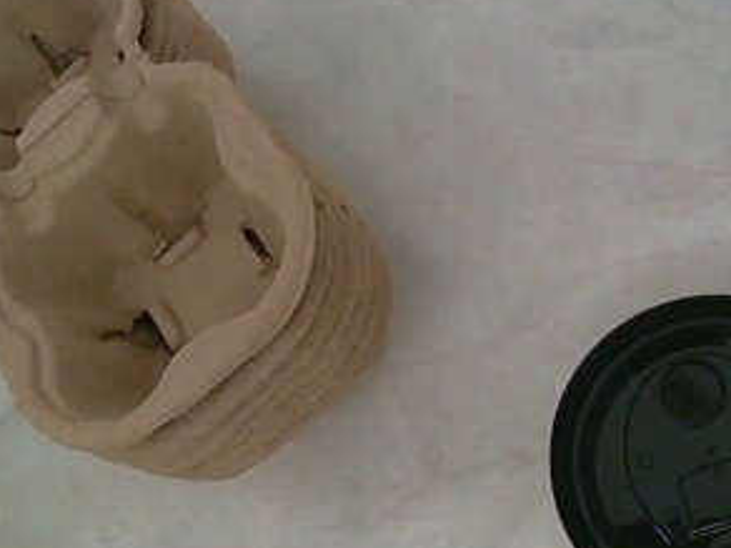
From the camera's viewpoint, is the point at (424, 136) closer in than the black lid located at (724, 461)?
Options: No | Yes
No

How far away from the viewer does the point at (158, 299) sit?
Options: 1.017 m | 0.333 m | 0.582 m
0.333 m

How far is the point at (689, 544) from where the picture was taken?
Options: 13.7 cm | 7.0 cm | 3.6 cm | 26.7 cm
26.7 cm

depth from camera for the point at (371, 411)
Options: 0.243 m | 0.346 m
0.346 m

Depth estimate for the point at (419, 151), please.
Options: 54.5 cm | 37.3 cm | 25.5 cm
37.3 cm

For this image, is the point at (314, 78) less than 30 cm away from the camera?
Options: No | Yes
No

